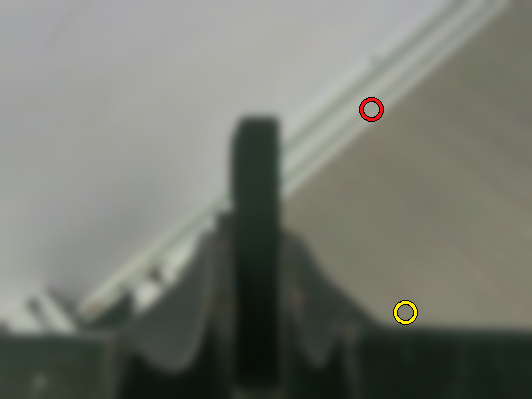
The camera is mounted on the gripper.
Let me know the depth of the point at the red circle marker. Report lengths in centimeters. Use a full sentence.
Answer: The point at the red circle marker sits 52.2 cm from the camera.
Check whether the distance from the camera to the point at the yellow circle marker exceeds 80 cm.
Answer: No.
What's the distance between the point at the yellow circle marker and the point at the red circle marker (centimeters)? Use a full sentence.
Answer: Measured in 3D, the distance from the point at the yellow circle marker to the point at the red circle marker is 20.0 cm.
